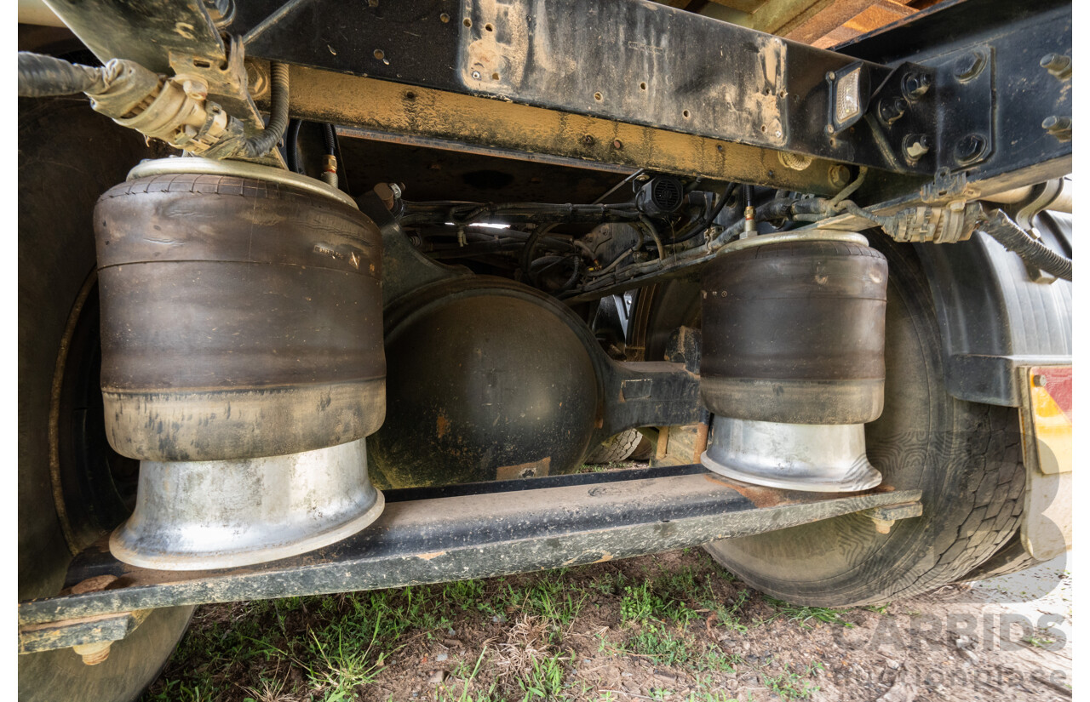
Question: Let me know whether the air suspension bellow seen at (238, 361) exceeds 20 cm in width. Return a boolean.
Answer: True

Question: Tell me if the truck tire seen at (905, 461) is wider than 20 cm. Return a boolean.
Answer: True

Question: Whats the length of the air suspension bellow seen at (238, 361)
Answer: 44.6 cm

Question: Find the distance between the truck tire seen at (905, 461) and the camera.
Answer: 96.5 cm

